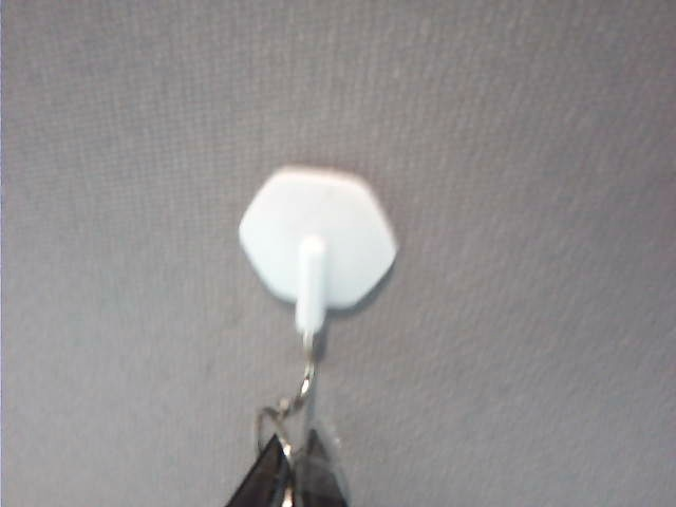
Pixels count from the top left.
Is it the case that point (349, 203) is closer to the camera than point (418, 386)?
yes
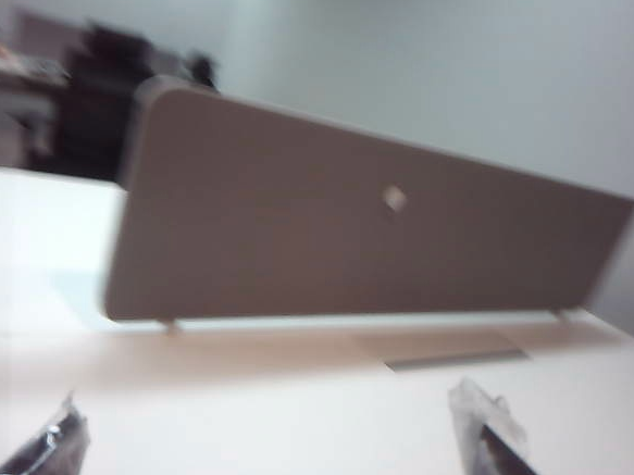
Is it the case that point (124, 55) is closer to the camera than point (111, 254)?
no
